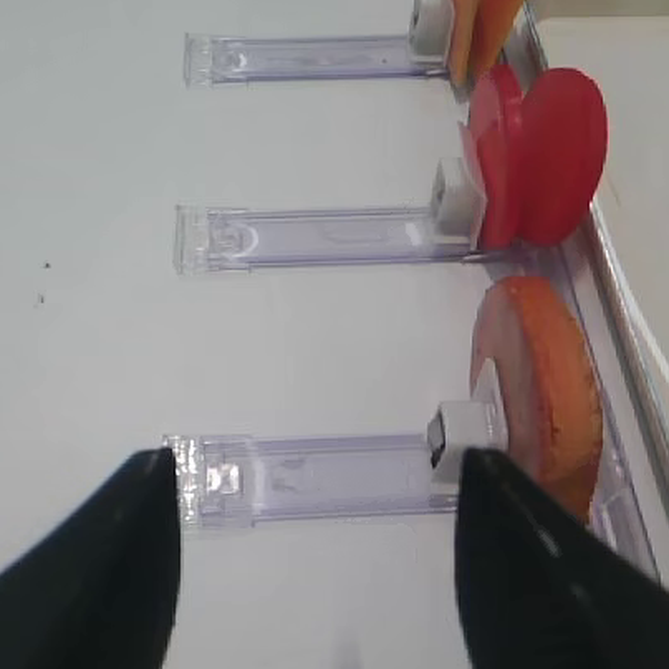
Measured against the claw, the slice at (527, 328) lies right.
The along-axis distance from the fingertips to the slice at (527, 328) works out to 133 mm.
